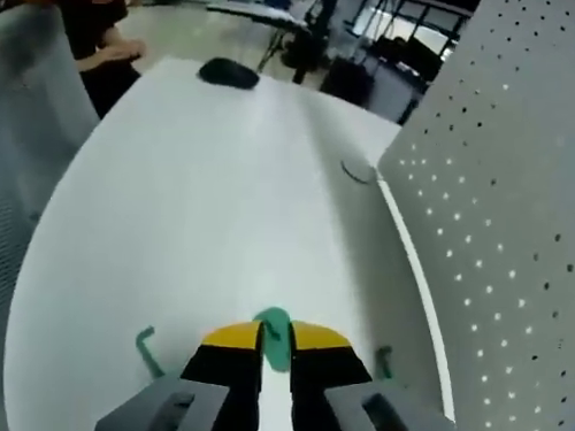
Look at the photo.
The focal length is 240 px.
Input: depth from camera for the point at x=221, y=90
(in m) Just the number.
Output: 0.32
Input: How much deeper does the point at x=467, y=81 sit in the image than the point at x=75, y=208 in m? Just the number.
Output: 0.04
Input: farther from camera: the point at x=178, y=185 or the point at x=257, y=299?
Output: point at x=178, y=185
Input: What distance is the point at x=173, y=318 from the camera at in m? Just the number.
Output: 0.13
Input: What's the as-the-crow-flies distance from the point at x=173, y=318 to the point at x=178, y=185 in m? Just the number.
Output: 0.11
